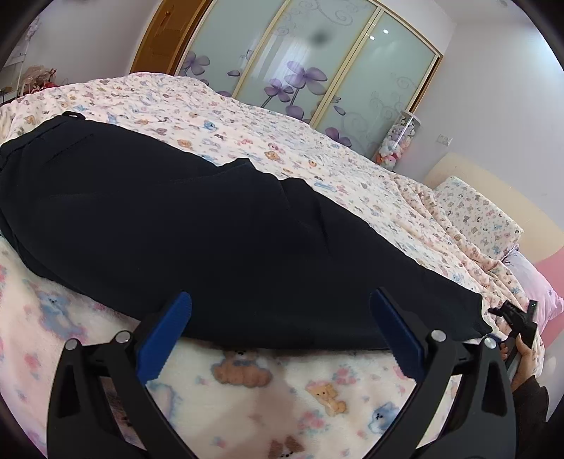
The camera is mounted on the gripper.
depth at pixel (x=203, y=352): 11 cm
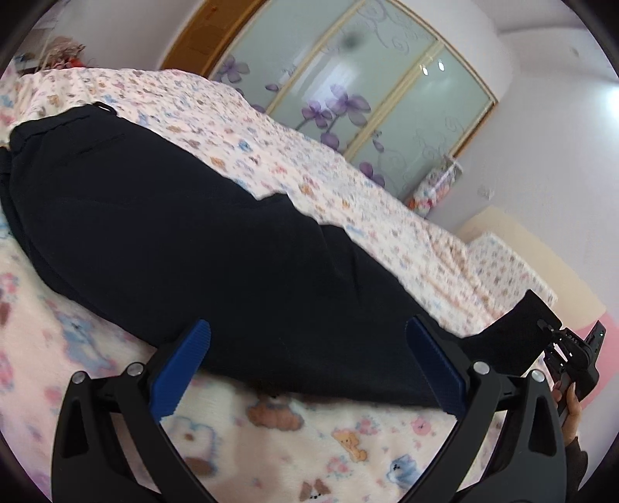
depth at pixel (x=343, y=57): 155 cm
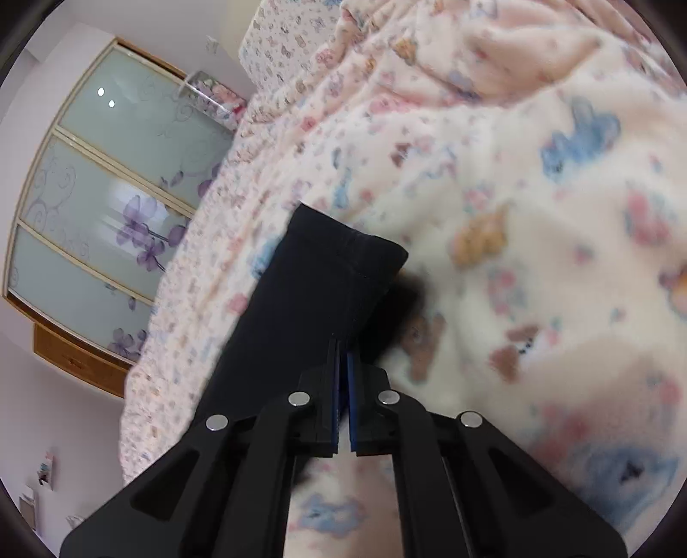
depth at pixel (x=508, y=277): 9 cm
